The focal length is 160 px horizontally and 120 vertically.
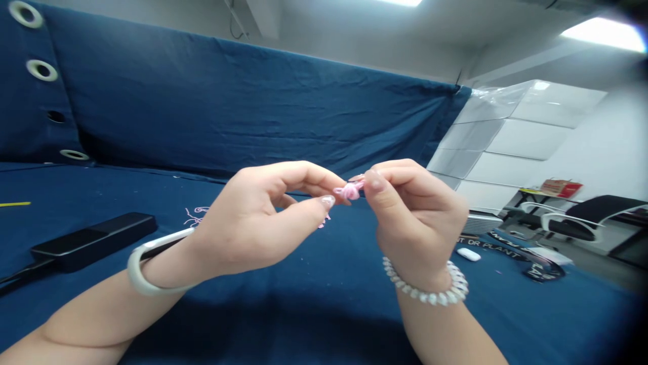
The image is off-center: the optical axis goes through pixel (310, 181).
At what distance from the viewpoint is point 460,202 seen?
0.323 ft

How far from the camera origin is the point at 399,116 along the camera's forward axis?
623 millimetres

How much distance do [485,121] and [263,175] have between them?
2.541ft

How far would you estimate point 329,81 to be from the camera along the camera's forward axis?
1.820ft

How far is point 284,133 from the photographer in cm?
63.2

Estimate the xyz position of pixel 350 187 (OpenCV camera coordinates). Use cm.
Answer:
(2.7, 0.5, 10.9)

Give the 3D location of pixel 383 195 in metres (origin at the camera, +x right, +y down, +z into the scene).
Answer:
(0.047, 0.012, 0.103)

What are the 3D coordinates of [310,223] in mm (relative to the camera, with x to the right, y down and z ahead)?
(0, 27, 80)

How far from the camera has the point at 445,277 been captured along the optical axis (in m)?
0.12

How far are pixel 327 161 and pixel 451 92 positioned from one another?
0.54 m

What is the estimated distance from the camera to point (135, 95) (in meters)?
0.59

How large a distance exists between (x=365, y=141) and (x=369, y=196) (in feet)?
2.10

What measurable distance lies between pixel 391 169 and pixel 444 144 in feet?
2.50

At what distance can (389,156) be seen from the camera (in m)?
0.70

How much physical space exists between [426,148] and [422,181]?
0.76 m

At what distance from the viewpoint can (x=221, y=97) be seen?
56.4 cm

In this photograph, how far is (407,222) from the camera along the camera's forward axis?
98mm

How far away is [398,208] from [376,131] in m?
0.66
